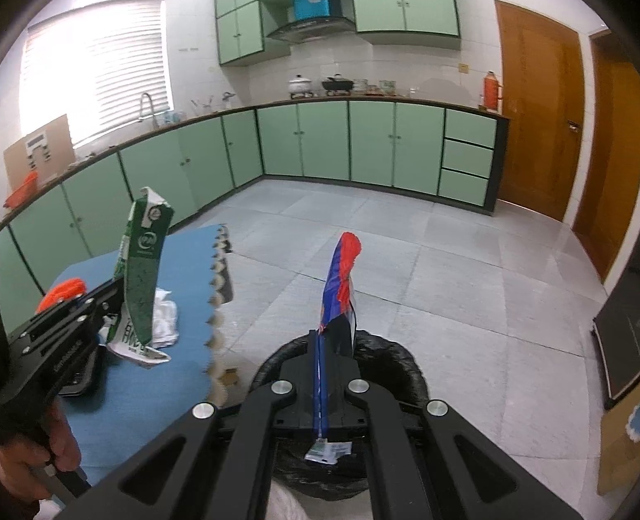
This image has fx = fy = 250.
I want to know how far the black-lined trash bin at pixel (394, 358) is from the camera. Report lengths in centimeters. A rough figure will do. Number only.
48
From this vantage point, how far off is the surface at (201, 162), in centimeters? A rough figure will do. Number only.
175
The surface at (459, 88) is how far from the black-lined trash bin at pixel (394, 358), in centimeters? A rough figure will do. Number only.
233
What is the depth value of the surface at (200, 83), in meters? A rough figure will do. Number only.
1.93
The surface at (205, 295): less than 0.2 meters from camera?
no
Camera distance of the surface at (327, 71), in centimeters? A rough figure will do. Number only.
205
